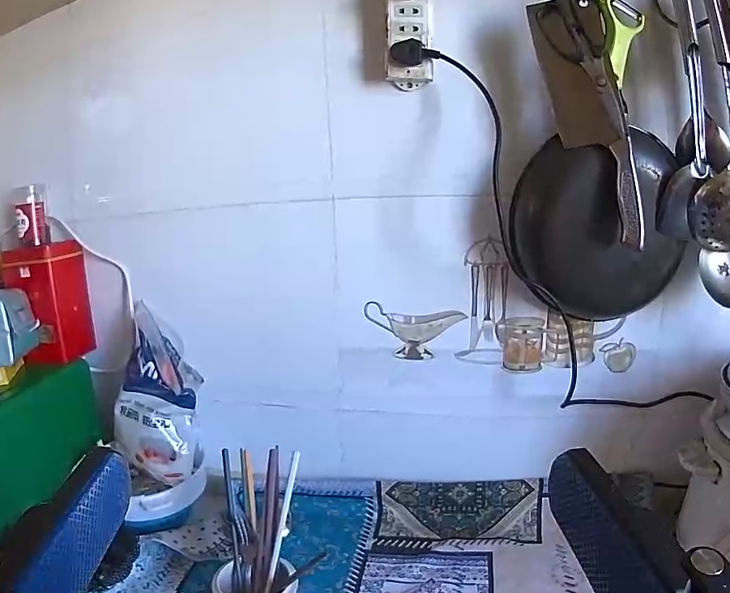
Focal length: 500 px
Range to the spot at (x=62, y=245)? 671 millimeters.
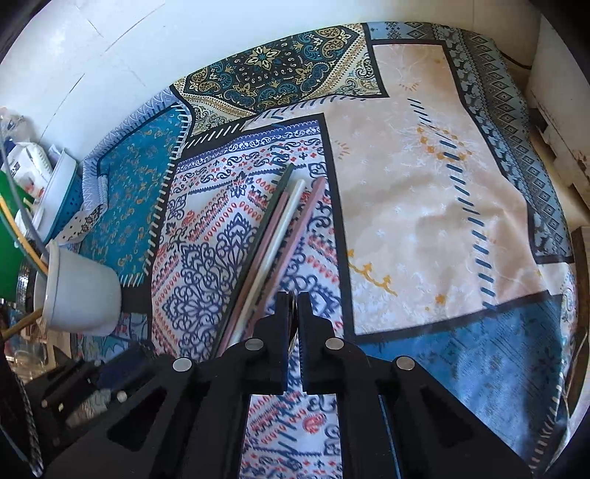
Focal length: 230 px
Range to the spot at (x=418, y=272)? 128 millimeters.
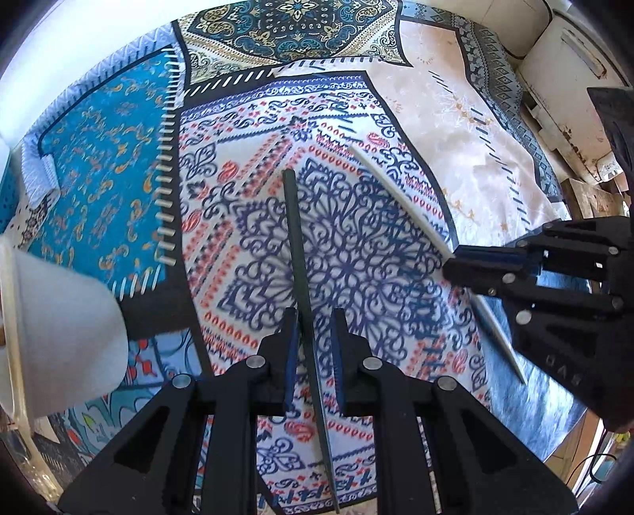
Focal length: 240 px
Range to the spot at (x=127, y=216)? 131 millimeters.
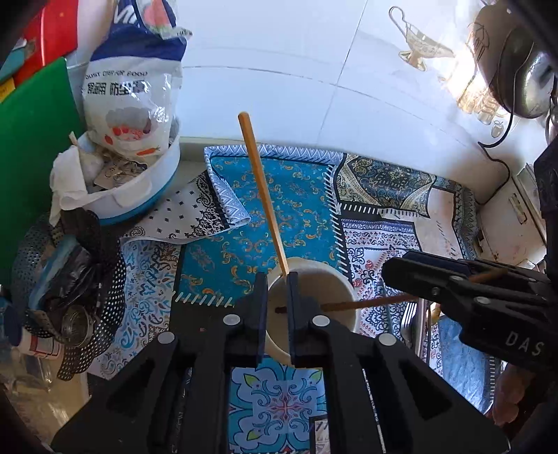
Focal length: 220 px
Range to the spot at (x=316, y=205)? 346 millimeters.
